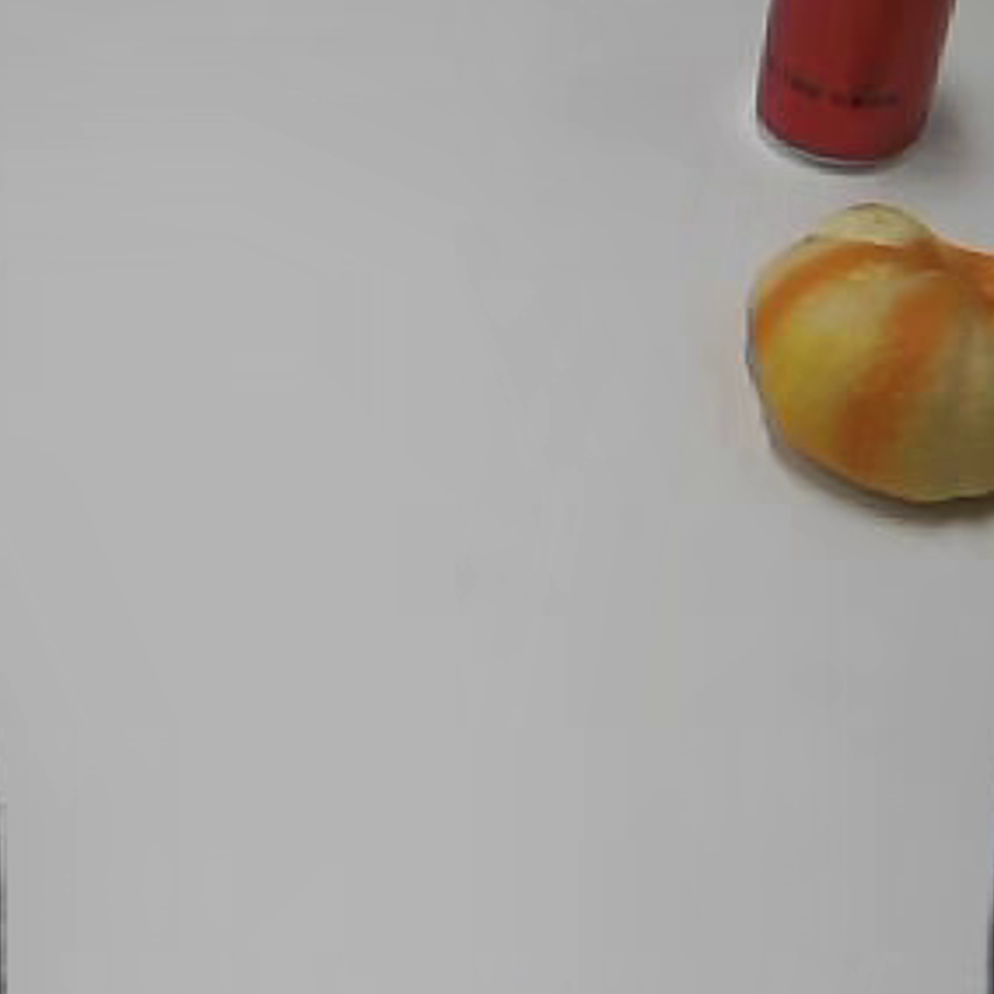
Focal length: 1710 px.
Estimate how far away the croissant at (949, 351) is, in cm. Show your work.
Real size ≈ 6.5 cm
Edge pixels: (889, 493), (989, 258)
Apparent size = √((989 - 889)² + (493 - 258)²) = 255 px
Depth = focal length × real size / apparent size = 1710 × 6.5 / 255 = 43.6 cm
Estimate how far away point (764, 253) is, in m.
0.505
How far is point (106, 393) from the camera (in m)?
0.462
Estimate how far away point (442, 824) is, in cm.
37.1
